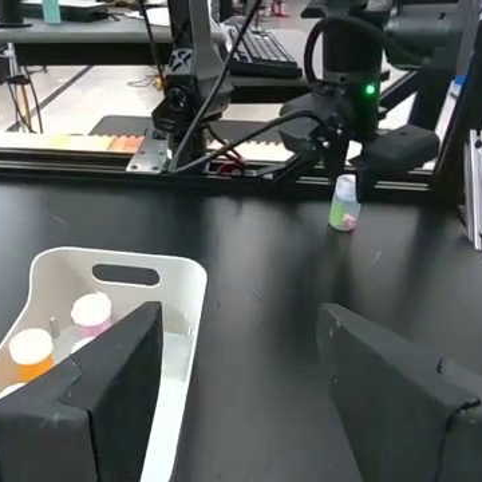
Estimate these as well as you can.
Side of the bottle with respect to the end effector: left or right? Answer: right
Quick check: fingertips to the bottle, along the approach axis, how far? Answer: approximately 403 mm
